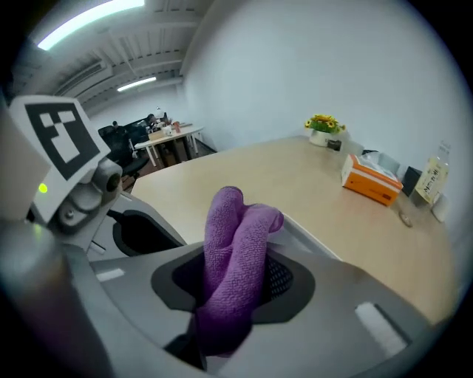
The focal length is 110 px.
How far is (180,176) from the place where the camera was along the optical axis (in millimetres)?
328

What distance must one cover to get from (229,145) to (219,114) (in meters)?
0.54

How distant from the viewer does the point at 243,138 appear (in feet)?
4.60

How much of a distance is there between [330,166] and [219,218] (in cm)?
42.4

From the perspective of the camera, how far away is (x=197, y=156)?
8.981 feet

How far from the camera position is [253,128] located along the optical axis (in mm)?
1148

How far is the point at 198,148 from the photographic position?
10.582ft

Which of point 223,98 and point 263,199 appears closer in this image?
point 263,199

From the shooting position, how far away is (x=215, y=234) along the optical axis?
87mm

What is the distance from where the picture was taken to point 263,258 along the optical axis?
69 mm

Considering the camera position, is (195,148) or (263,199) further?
(195,148)

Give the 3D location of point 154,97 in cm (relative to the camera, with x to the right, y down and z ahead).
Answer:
(-296.5, -330.3, 286.4)

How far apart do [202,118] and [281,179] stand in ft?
9.20

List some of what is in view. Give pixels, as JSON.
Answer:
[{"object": "purple cloth", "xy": [236, 237]}]

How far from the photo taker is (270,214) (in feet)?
0.35

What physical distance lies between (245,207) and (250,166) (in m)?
0.25

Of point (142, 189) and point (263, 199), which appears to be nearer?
point (263, 199)

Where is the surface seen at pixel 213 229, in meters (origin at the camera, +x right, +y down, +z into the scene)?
(-0.019, 0.036, 0.091)
